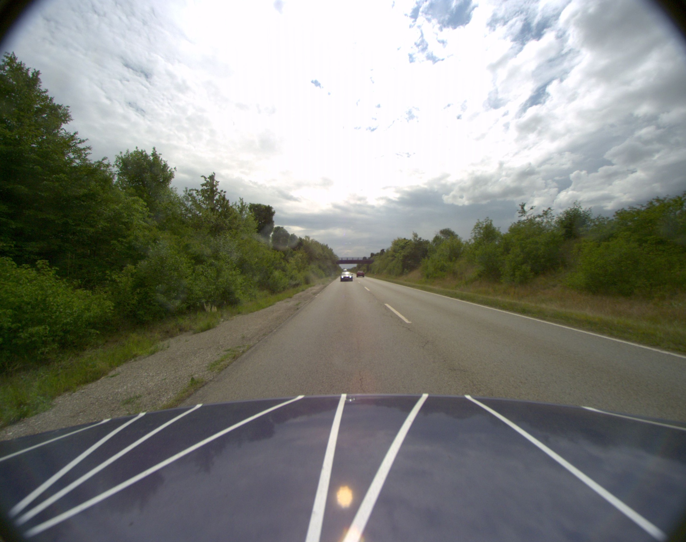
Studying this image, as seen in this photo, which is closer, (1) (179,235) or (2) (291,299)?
(1) (179,235)

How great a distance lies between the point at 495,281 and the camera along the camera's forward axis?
1605 cm

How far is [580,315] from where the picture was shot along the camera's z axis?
8.59m

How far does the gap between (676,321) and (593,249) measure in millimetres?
4450

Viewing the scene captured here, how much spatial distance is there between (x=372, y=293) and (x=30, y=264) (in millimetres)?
14768

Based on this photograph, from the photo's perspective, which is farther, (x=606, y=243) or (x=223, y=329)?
(x=606, y=243)

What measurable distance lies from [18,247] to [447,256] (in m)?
31.5

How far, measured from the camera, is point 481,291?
607 inches

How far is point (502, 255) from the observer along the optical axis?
18752 mm

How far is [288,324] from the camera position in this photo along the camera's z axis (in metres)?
7.81

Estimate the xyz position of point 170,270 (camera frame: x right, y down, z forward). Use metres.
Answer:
(-5.63, -0.09, 7.78)

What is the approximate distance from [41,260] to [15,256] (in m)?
0.64

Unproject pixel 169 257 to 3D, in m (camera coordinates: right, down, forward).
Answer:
(-6.04, -0.55, 8.32)

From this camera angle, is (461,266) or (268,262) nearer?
(268,262)

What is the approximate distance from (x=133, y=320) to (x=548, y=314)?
514 inches

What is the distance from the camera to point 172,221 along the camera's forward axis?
12.2 m

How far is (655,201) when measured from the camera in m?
10.6

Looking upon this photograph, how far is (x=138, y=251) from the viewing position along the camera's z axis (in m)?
7.96

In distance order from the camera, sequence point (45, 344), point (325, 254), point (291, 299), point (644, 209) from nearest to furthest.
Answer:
point (45, 344)
point (644, 209)
point (291, 299)
point (325, 254)

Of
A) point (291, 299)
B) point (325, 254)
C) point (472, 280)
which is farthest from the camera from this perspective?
point (325, 254)

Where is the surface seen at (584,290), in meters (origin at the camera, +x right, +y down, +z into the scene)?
(9.74, 0.70, 9.78)

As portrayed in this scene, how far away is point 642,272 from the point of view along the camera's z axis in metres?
9.04

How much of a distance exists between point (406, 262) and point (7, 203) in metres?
41.6
